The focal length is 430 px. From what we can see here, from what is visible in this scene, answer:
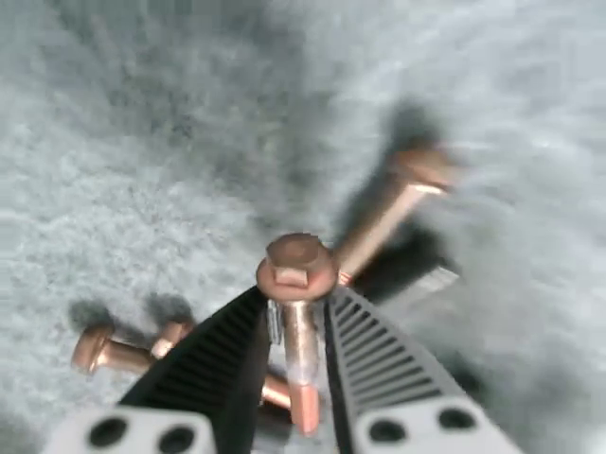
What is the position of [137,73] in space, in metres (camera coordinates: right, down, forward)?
(-0.045, -0.042, 0.117)

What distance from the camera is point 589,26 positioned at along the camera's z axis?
0.11 metres

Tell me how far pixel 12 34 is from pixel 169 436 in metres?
0.11

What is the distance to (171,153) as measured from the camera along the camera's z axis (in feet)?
0.42

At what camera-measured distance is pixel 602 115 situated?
0.383 feet

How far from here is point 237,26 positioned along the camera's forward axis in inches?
4.31

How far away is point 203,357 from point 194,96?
7.0 cm

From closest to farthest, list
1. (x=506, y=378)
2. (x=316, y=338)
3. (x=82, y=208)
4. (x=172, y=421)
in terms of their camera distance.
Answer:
(x=172, y=421) → (x=316, y=338) → (x=82, y=208) → (x=506, y=378)

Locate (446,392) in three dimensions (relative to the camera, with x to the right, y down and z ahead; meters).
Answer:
(0.027, 0.031, 0.080)

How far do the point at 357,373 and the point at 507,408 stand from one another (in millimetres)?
118

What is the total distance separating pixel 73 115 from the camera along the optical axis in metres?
0.12

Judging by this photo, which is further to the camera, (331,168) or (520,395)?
(520,395)

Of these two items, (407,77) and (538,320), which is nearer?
(407,77)

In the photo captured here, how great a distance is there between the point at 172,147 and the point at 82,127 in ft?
0.09

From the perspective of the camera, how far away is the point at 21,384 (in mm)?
178

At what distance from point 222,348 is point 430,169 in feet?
0.23

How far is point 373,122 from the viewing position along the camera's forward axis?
12.1 cm

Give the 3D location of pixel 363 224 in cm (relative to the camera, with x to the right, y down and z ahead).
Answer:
(1.9, -0.1, 13.1)

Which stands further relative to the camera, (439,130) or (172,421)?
(439,130)

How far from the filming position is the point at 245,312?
0.360 ft

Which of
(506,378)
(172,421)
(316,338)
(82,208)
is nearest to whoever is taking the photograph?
(172,421)

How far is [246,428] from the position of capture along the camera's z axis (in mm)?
95
